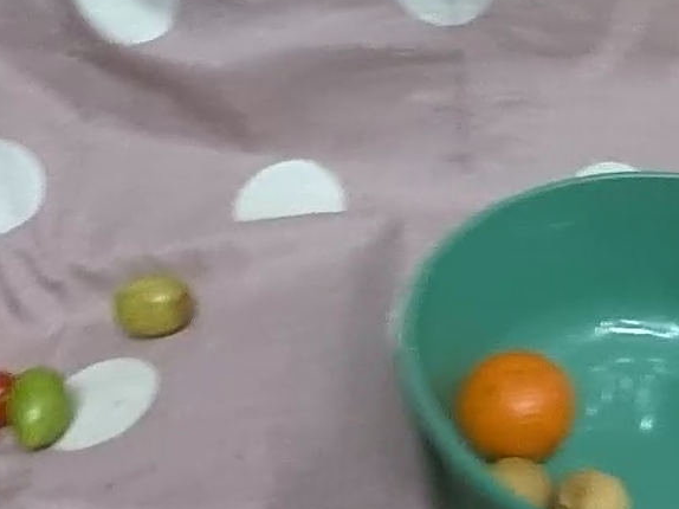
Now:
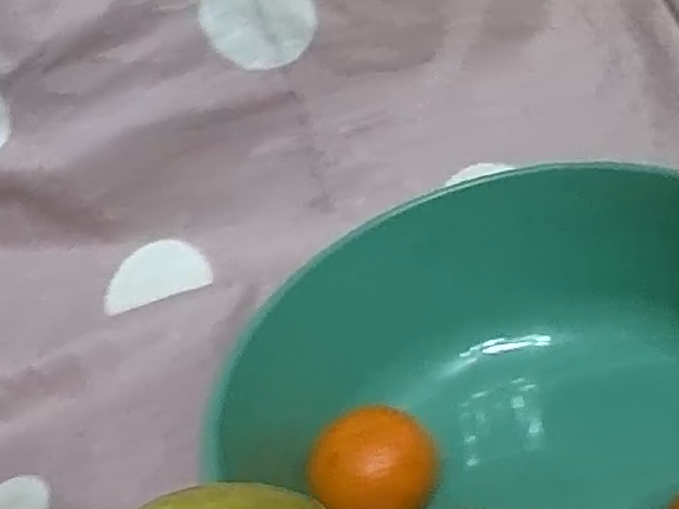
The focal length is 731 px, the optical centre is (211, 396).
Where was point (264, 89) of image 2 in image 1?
[432, 42]
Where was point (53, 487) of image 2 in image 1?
[163, 373]
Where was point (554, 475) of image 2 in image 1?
[666, 451]
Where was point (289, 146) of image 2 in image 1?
[442, 101]
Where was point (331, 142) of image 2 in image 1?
[482, 108]
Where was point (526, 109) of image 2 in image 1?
[664, 123]
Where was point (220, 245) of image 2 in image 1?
[358, 178]
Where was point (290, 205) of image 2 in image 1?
[431, 156]
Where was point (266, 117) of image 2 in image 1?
[427, 69]
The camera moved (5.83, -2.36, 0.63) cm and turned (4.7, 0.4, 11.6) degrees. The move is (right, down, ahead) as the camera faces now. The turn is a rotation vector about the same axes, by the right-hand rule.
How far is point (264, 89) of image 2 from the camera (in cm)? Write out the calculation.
Same point in image 1: (432, 42)
Lens distortion: too large to triangulate
Estimated depth ≈ 41.4 cm
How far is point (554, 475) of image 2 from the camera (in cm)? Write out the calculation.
Same point in image 1: (666, 451)
Lens distortion: too large to triangulate
Estimated depth ≈ 24.7 cm
